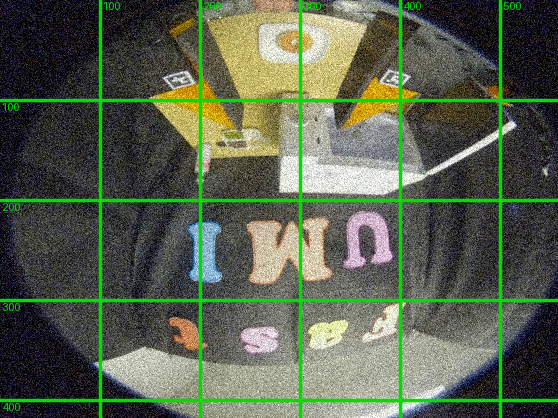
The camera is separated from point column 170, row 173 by 805 millimetres.
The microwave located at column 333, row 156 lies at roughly 409 millimetres from the camera.
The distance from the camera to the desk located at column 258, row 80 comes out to 363 millimetres.
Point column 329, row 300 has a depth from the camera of 746 millimetres.
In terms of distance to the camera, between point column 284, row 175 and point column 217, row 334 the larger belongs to point column 217, row 334.
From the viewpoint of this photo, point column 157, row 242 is 729 millimetres away.
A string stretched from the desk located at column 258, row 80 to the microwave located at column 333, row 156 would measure 294 millimetres.
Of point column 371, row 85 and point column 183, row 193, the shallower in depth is point column 371, row 85.
